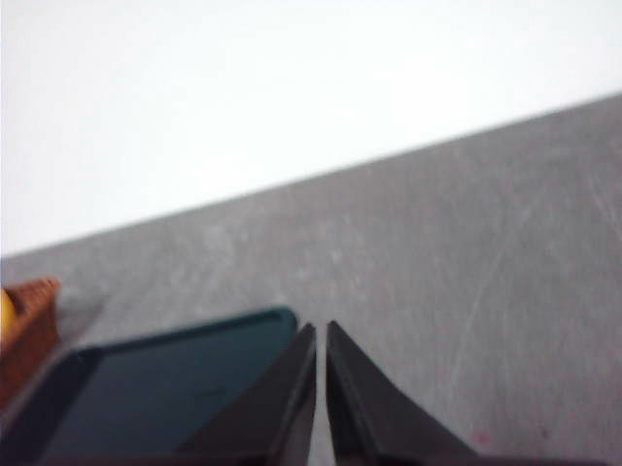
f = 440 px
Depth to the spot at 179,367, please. The camera is separated from the spot at 179,367 by 41.0 cm.
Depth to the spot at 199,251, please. The camera is separated from the spot at 199,251 by 62.3 cm.
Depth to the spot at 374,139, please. The camera is separated from the spot at 374,139 by 71.2 cm.
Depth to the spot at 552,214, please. The camera is separated from the spot at 552,214 by 45.6 cm.
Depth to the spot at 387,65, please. The camera is separated from the spot at 387,65 by 65.8 cm.
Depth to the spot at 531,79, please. The camera is separated from the spot at 531,79 by 65.6 cm.
